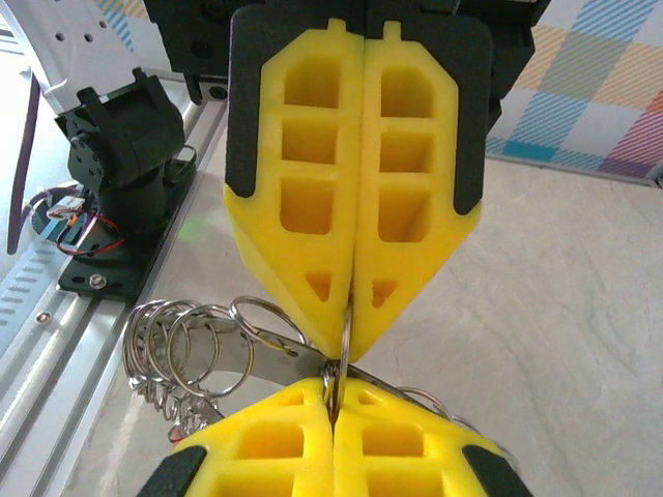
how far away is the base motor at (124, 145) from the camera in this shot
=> 12.3 in from the camera.
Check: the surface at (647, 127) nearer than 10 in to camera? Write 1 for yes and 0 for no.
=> 0
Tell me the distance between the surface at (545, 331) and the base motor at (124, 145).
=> Roughly 16.5 in in a straight line.
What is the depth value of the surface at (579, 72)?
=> About 23.0 in from the camera.
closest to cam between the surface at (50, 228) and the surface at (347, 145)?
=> That's the surface at (347, 145).
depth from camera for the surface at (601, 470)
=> Depth: 12.8 in.
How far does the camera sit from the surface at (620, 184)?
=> Around 23.9 in.
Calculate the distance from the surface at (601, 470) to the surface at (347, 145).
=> It comes to 15.1 in.
